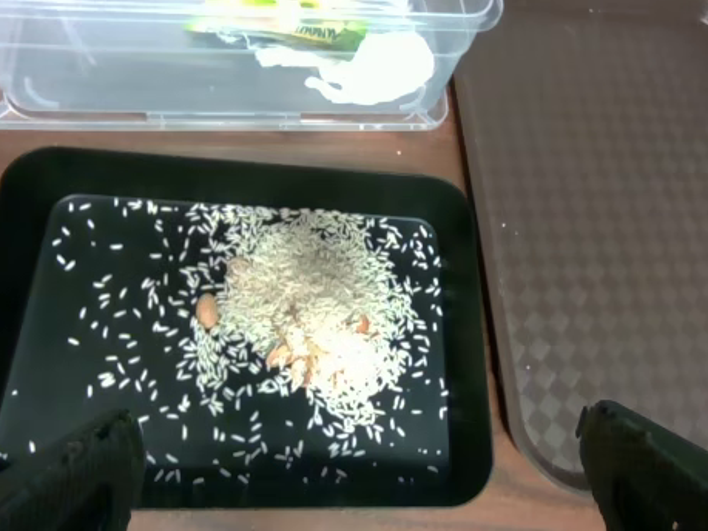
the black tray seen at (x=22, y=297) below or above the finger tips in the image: above
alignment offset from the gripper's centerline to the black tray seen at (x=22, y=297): left 19.1 centimeters / down 7.5 centimeters
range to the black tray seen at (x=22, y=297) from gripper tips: 26.8 centimeters
